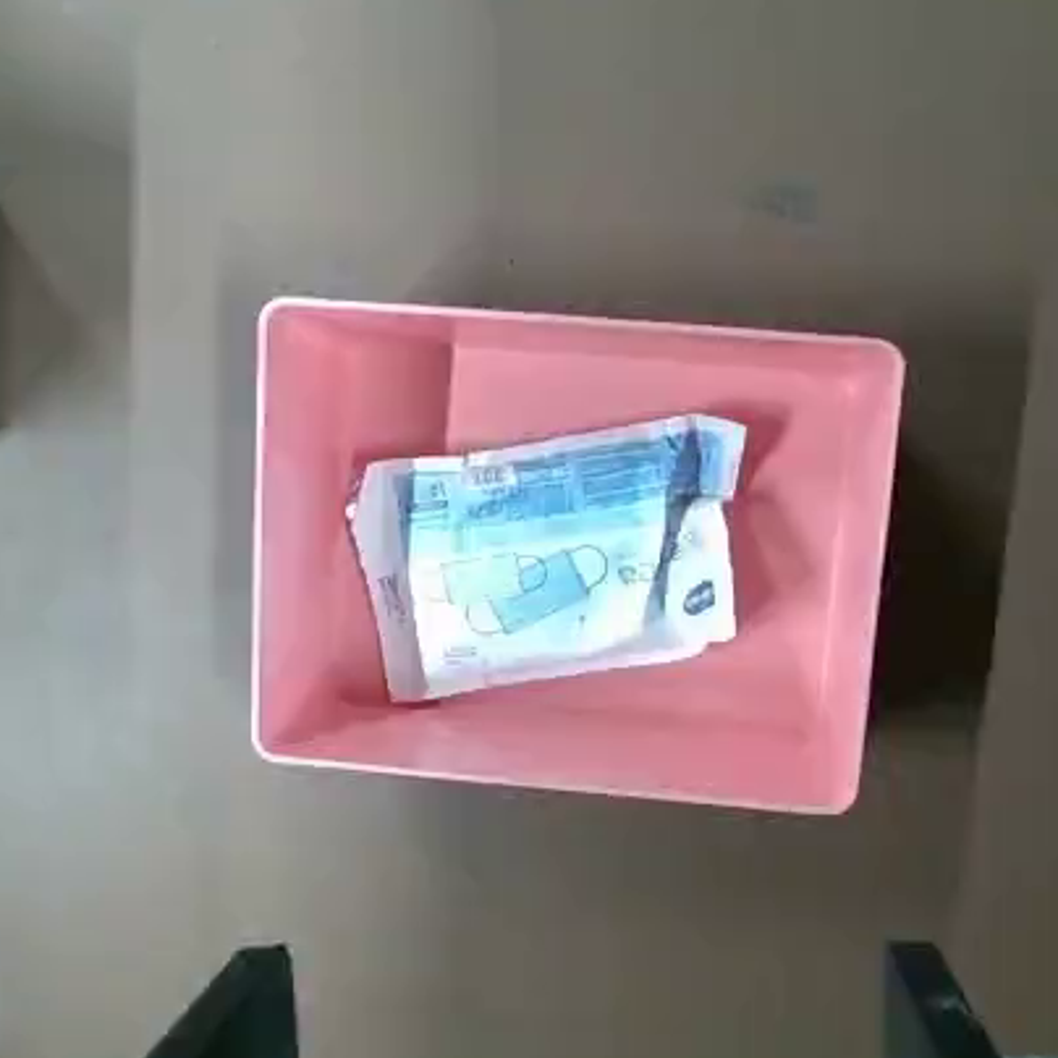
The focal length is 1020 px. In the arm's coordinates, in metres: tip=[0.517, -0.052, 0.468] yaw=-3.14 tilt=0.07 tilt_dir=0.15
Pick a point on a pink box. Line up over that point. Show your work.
Pink box: at (569, 752)
Where the gripper would land: (690, 600)
Error right in the image: about -0.066 m
Error up in the image: about -0.083 m
Image right, in the arm's axes = (cos(yaw), sin(yaw)) = (cos(-3.14), sin(-3.14)) = (-1.000, -0.002)
Image up, in the arm's axes = (-sin(yaw), cos(yaw)) = (0.002, -1.000)
Move = error right * image right + error up * image up = -0.066 * (-1.000, -0.002) + (-0.083) * (0.002, -1.000) = (0.066, 0.083) m
New position = tip + move = (0.517, -0.052) + (0.066, 0.083) = (0.583, 0.031) m
Distance to move = sqrt(0.066^2 + 0.083^2) = 0.106 m
Lined up to begin with (within 0.02 m)? 0.106 >= 0.02, so no
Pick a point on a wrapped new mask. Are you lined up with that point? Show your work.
Wrapped new mask: at (548, 559)
Where the gripper would land: (690, 600)
Error right in the image: about -0.082 m
Error up in the image: about 0.023 m
Image right, in the arm's axes = (cos(yaw), sin(yaw)) = (cos(-3.14), sin(-3.14)) = (-1.000, -0.002)
Image up, in the arm's axes = (-sin(yaw), cos(yaw)) = (0.002, -1.000)
Move = error right * image right + error up * image up = -0.082 * (-1.000, -0.002) + 0.023 * (0.002, -1.000) = (0.082, -0.023) m
New position = tip + move = (0.517, -0.052) + (0.082, -0.023) = (0.599, -0.075) m
Distance to move = sqrt(0.082^2 + (-0.023)^2) = 0.085 m
Lined up (within 0.02 m)? 0.085 >= 0.02, so no
